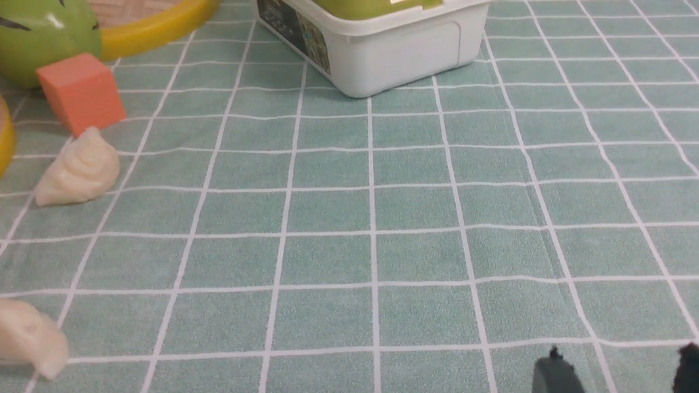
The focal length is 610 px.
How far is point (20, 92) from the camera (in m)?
0.438
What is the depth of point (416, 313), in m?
0.286
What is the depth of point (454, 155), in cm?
38.3
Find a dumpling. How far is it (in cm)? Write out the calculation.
Position in the image: (79, 177)
Endpoints: (50, 205), (110, 145)
Size in the image = √((110 − 50)² + (205 − 145)²) = 85 px
Real size ≈ 4.7 cm
Depth = focal length × real size ÷ size in the image = 610 × 4.7 ÷ 85 = 33.7 cm
